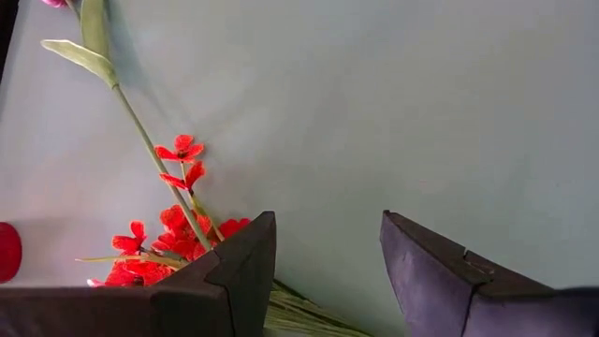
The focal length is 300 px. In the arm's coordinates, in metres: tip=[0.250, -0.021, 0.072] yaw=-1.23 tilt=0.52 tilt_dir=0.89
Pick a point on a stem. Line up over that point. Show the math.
Stem: pixel (117, 90)
Where the gripper would land: (357, 213)
Gap right in the picture ≈ -0.184 m
Gap up in the picture ≈ 0.095 m
Picture right, in the arm's axes = (cos(yaw), sin(yaw)) = (cos(-1.23), sin(-1.23)) = (0.334, -0.942)
Picture up, in the arm's axes = (-sin(yaw), cos(yaw)) = (0.942, 0.334)
Move = gap right × picture right + gap up × picture up = -0.184 × (0.334, -0.942) + 0.095 × (0.942, 0.334) = (0.028, 0.205) m
Goal = tip + move = (0.250, -0.021) + (0.028, 0.205) = (0.278, 0.184) m
Length of the move = √(0.028² + 0.205²) = 0.207 m
Lined up before moving (within 0.02 m)? 0.207 ≥ 0.02, so no
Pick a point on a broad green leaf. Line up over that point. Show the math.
Broad green leaf: pixel (90, 38)
Where the gripper would land: (357, 213)
Gap right in the picture ≈ -0.210 m
Gap up in the picture ≈ 0.140 m
Picture right, in the arm's axes = (cos(yaw), sin(yaw)) = (cos(-1.23), sin(-1.23)) = (0.334, -0.942)
Picture up, in the arm's axes = (-sin(yaw), cos(yaw)) = (0.942, 0.334)
Move = gap right × picture right + gap up × picture up = -0.210 × (0.334, -0.942) + 0.140 × (0.942, 0.334) = (0.062, 0.245) m
Goal = tip + move = (0.250, -0.021) + (0.062, 0.245) = (0.312, 0.224) m
Length of the move = √(0.062² + 0.245²) = 0.253 m
Lined up before moving (within 0.02 m)? 0.253 ≥ 0.02, so no
